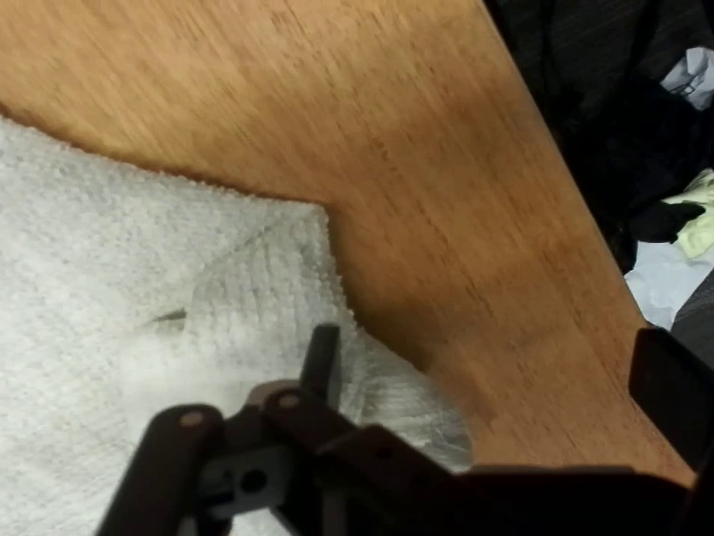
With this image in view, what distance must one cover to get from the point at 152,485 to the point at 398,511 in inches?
1.61

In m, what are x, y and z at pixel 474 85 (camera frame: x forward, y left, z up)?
(0.175, -0.038, 0.059)

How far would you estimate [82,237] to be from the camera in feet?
0.57

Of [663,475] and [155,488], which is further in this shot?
[663,475]

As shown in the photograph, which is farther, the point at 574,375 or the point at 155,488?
the point at 574,375

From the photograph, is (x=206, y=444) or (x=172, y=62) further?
(x=172, y=62)

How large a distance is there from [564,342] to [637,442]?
5.7cm

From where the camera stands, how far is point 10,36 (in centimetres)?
17.2

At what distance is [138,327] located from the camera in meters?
0.18

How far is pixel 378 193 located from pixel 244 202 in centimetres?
4.4

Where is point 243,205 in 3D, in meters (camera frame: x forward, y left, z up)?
(0.173, 0.035, 0.019)

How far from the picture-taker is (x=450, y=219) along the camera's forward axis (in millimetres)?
188

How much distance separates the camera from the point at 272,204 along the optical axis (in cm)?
17.7

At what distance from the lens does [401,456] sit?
89mm

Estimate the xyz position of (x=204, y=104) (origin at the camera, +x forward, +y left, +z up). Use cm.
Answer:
(17.7, 4.8, 5.2)

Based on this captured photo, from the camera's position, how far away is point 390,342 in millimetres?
202

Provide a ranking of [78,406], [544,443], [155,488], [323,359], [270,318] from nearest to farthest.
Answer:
[155,488]
[323,359]
[270,318]
[78,406]
[544,443]

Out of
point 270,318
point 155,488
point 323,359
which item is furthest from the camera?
point 270,318

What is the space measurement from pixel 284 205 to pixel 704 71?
1076 mm

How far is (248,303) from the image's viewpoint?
0.541 feet

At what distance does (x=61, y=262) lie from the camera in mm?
176

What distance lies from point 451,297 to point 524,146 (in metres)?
0.06

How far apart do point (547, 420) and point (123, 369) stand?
0.16m
